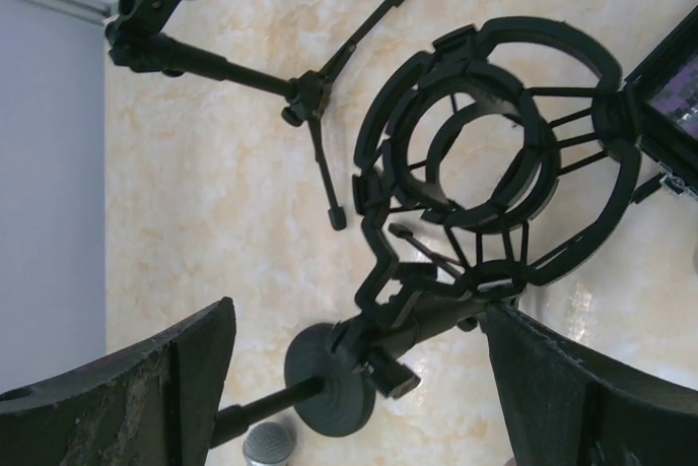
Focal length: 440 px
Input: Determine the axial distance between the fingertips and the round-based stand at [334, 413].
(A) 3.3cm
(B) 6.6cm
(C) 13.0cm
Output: B
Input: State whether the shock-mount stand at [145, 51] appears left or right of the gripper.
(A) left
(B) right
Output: A
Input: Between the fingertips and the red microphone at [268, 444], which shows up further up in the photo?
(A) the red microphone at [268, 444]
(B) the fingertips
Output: B
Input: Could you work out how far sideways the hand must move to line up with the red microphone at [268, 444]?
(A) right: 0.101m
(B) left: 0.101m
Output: B
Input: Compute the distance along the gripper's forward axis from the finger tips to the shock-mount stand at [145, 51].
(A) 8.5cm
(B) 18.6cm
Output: B
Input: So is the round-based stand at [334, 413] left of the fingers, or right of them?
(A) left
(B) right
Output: A
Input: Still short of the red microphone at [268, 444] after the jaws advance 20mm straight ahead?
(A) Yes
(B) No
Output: A
